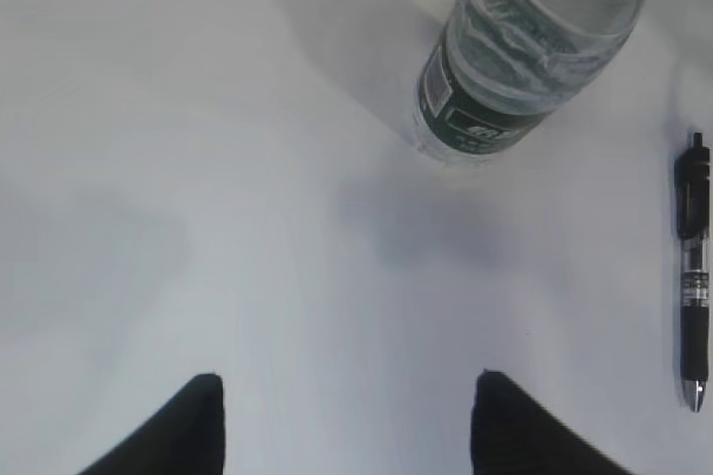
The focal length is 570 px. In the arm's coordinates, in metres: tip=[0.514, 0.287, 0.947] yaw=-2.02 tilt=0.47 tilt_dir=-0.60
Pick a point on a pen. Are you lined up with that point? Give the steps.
Pen: at (693, 164)
Going straight down, the gripper lands at: (316, 360)
Offset right in the picture ≈ 0.188 m
Offset up in the picture ≈ 0.101 m
Picture right, in the arm's axes = (cos(yaw), sin(yaw)) = (cos(-2.02), sin(-2.02)) = (-0.434, -0.901)
Picture up, in the arm's axes = (-sin(yaw), cos(yaw)) = (0.901, -0.434)
Move = offset right × picture right + offset up × picture up = 0.188 × (-0.434, -0.901) + 0.101 × (0.901, -0.434) = (0.009, -0.213) m
Target = tip + move = (0.514, 0.287) + (0.009, -0.213) = (0.523, 0.074) m
Distance to move = √(0.009² + (-0.213)²) = 0.213 m
Lined up (within 0.02 m)? 0.213 ≥ 0.02, so no
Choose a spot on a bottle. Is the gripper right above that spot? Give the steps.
Bottle: at (508, 61)
Going straight down, the gripper lands at: (316, 360)
Offset right in the picture ≈ 0.057 m
Offset up in the picture ≈ 0.107 m
Picture right, in the arm's axes = (cos(yaw), sin(yaw)) = (cos(-2.02), sin(-2.02)) = (-0.434, -0.901)
Picture up, in the arm's axes = (-sin(yaw), cos(yaw)) = (0.901, -0.434)
Move = offset right × picture right + offset up × picture up = 0.057 × (-0.434, -0.901) + 0.107 × (0.901, -0.434) = (0.072, -0.098) m
Target = tip + move = (0.514, 0.287) + (0.072, -0.098) = (0.586, 0.189) m
Distance to move = √(0.072² + (-0.098)²) = 0.122 m
Lined up (within 0.02 m)? 0.122 ≥ 0.02, so no
